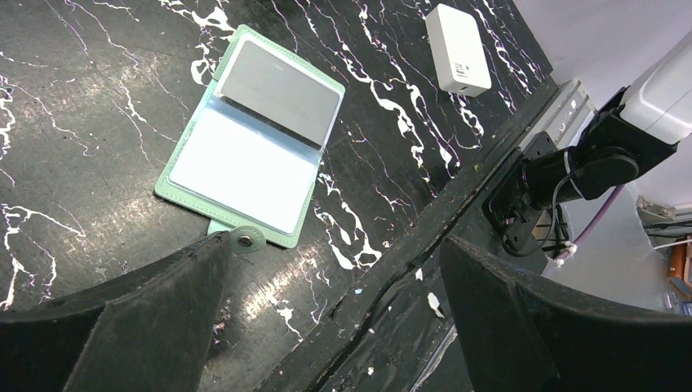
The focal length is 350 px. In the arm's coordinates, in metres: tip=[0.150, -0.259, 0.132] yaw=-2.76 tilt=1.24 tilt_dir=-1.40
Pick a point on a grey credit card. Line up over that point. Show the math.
Grey credit card: pixel (282, 91)
Spot straight below the gripper: (248, 269)
Error right in the image ≈ 0.008 m
Error up in the image ≈ 0.134 m
Image right, in the arm's axes = (cos(yaw), sin(yaw)) = (cos(-2.76), sin(-2.76)) = (-0.928, -0.372)
Image up, in the arm's axes = (-sin(yaw), cos(yaw)) = (0.372, -0.928)
Move = error right × image right + error up × image up = 0.008 × (-0.928, -0.372) + 0.134 × (0.372, -0.928) = (0.042, -0.127) m
Target = tip + move = (0.150, -0.259) + (0.042, -0.127) = (0.192, -0.386) m
Length of the move = √(0.042² + (-0.127)²) = 0.134 m
Lined up already (within 0.02 m)? 0.134 ≥ 0.02, so no
